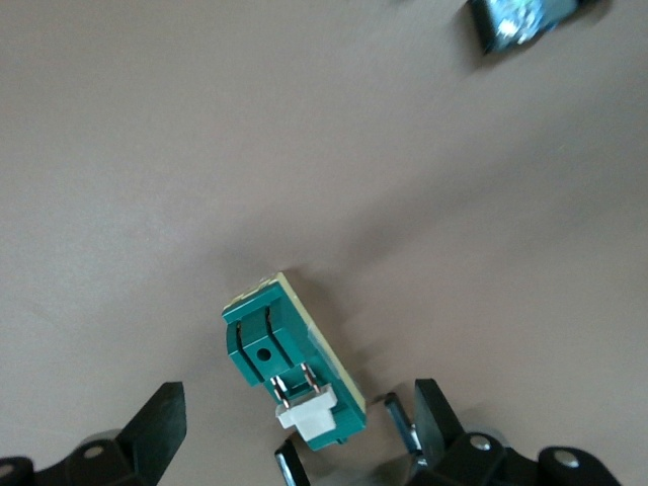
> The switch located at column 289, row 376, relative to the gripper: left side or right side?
Left
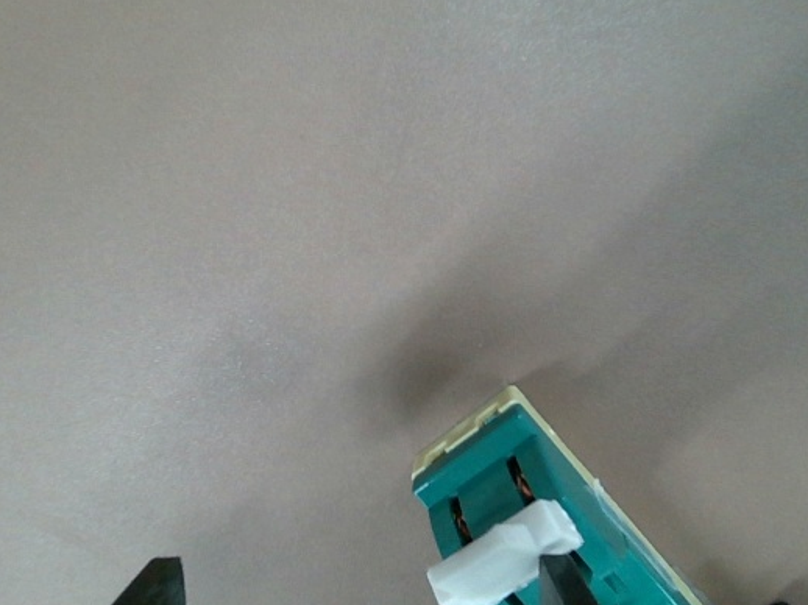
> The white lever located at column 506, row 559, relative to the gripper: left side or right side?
Right
